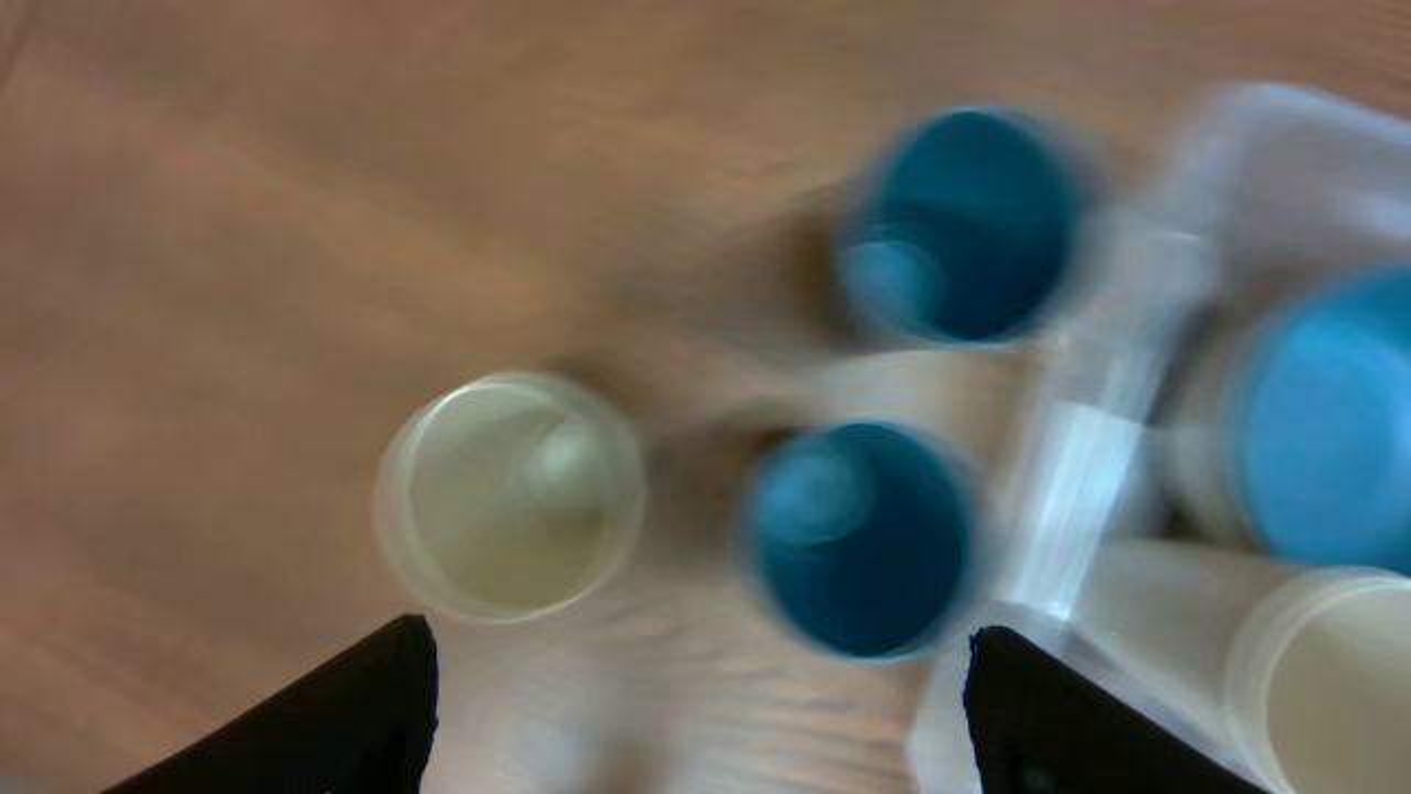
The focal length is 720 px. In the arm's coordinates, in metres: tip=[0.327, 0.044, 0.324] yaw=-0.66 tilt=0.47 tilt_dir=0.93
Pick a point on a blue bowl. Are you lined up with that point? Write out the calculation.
Blue bowl: at (1319, 422)
Where the gripper would land: (710, 465)
Gap right in the picture ≈ 0.336 m
Gap up in the picture ≈ 0.030 m
Picture right, in the arm's axes = (cos(yaw), sin(yaw)) = (cos(-0.66), sin(-0.66)) = (0.790, -0.613)
Picture up, in the arm's axes = (-sin(yaw), cos(yaw)) = (0.613, 0.790)
Move = gap right · picture right + gap up · picture up = 0.336 · (0.790, -0.613) + 0.030 · (0.613, 0.790) = (0.284, -0.182) m
Goal = tip + move = (0.327, 0.044) + (0.284, -0.182) = (0.611, -0.138) m
Distance to move = √(0.284² + (-0.182)²) = 0.337 m
Lined up (within 0.02 m)? 0.337 ≥ 0.02, so no
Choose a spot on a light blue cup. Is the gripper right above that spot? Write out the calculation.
Light blue cup: at (957, 239)
Where the gripper would land: (710, 465)
Gap right in the picture ≈ 0.128 m
Gap up in the picture ≈ 0.124 m
Picture right, in the arm's axes = (cos(yaw), sin(yaw)) = (cos(-0.66), sin(-0.66)) = (0.790, -0.613)
Picture up, in the arm's axes = (-sin(yaw), cos(yaw)) = (0.613, 0.790)
Move = gap right · picture right + gap up · picture up = 0.128 · (0.790, -0.613) + 0.124 · (0.613, 0.790) = (0.177, 0.019) m
Goal = tip + move = (0.327, 0.044) + (0.177, 0.019) = (0.504, 0.063) m
Distance to move = √(0.177² + 0.019²) = 0.178 m
Lined up (within 0.02 m)? 0.178 ≥ 0.02, so no
